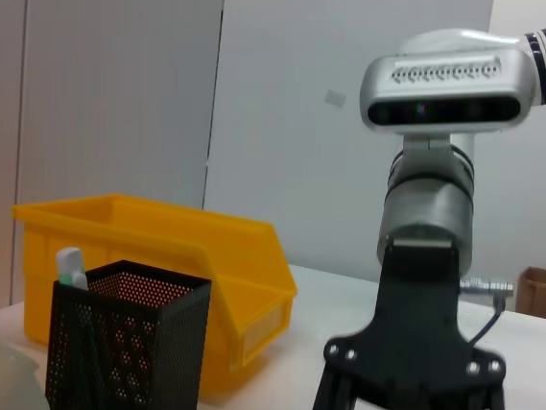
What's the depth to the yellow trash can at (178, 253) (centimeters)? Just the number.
44.2
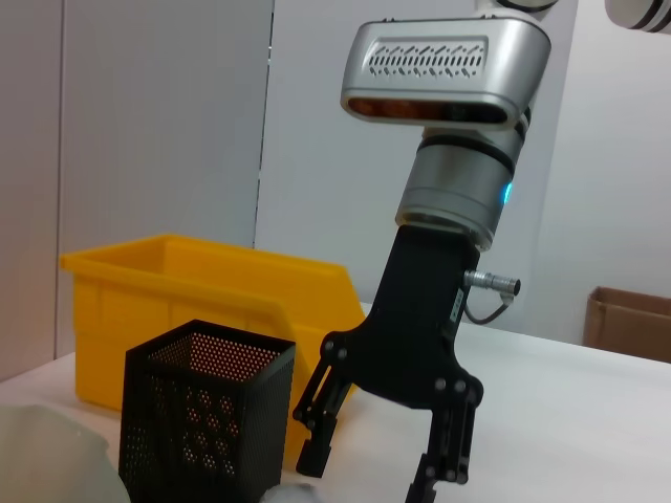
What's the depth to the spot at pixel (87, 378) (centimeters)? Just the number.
50.4
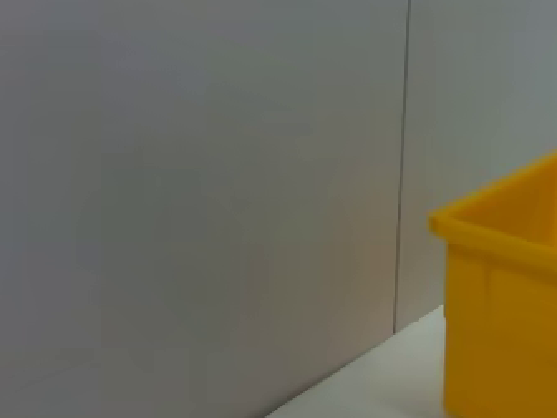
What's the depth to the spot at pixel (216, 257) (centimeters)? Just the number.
49.2
